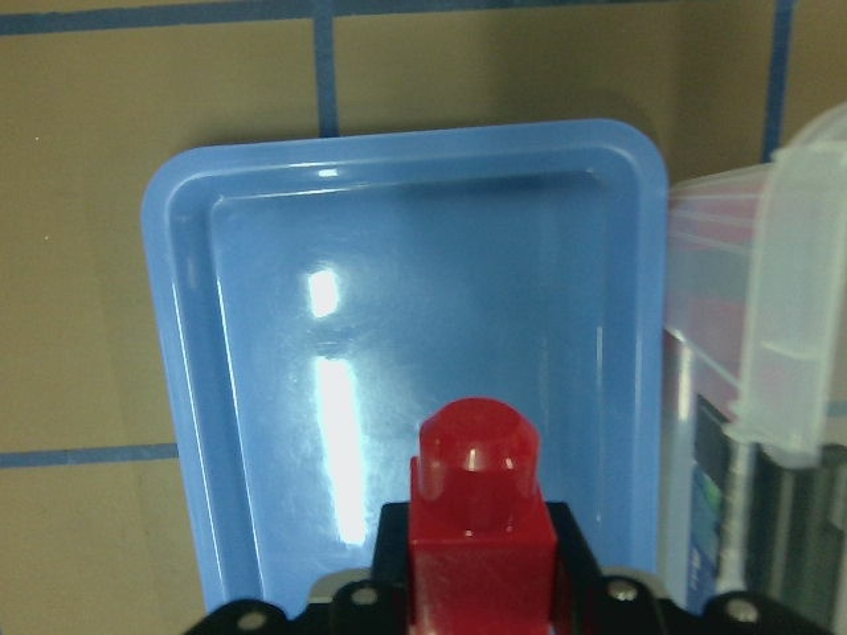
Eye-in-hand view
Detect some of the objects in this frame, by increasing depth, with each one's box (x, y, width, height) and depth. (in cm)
clear plastic container: [662, 106, 185, 524]; 19.3 cm
blue plastic tray: [143, 120, 524, 493]; 34.4 cm

